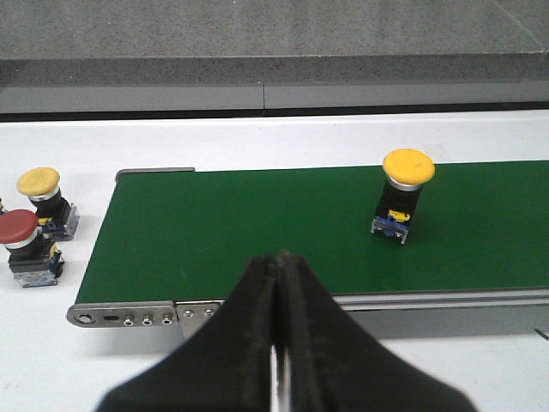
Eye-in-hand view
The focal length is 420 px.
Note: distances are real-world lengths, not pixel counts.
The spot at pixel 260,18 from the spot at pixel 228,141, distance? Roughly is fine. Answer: Looks like 21 centimetres.
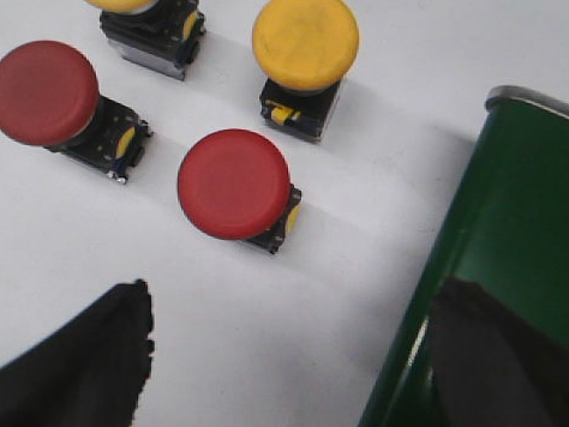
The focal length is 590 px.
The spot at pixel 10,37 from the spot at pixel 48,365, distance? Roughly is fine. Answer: Looks like 25 centimetres.
